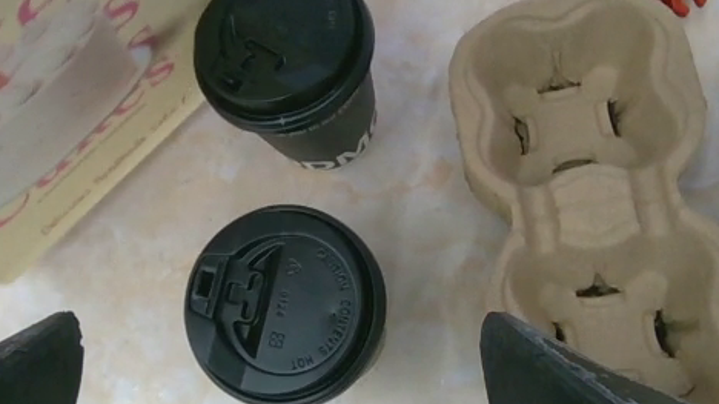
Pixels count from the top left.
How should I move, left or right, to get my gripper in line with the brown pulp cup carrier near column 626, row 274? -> right
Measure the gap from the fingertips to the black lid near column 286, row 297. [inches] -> 5 in
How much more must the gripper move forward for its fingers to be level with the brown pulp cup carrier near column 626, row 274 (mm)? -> 104 mm
